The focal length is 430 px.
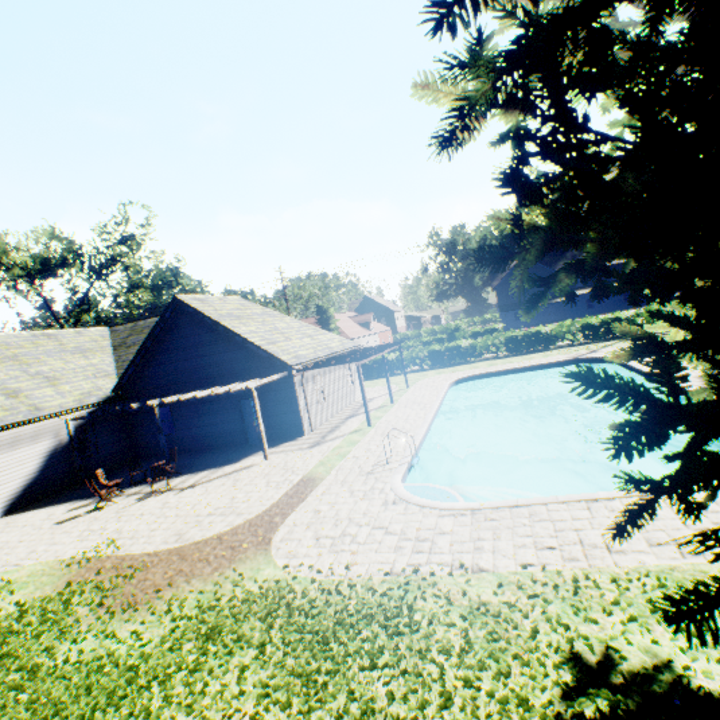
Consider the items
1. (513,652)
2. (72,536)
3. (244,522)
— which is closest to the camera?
(513,652)

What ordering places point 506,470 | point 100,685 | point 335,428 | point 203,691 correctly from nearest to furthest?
point 203,691 → point 100,685 → point 506,470 → point 335,428

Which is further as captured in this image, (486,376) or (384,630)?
(486,376)

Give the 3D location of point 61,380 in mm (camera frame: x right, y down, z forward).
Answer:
(-14692, 956, 22361)

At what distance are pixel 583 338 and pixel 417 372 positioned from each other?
1365cm

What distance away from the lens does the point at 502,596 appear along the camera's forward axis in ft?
22.0

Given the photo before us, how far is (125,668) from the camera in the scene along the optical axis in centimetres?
710

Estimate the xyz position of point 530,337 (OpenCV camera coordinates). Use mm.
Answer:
(14198, -1901, 34710)

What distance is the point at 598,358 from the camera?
25.8 m

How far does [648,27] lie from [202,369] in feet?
72.3

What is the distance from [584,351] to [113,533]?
28.1m

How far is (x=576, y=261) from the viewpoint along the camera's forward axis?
456 centimetres

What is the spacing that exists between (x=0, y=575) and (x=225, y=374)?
11.1 meters

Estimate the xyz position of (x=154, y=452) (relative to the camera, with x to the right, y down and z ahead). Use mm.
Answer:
(-10700, 4826, 23555)

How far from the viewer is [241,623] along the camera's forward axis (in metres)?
7.52

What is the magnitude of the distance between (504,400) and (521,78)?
28.0 metres

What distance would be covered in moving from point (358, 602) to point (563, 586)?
10.8ft

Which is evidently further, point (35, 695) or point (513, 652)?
point (35, 695)

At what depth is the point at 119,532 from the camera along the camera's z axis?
13352 mm

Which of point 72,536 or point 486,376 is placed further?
point 486,376

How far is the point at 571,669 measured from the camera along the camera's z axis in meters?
5.16

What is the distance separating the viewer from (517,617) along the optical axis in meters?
6.22

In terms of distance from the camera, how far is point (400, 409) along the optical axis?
2238cm
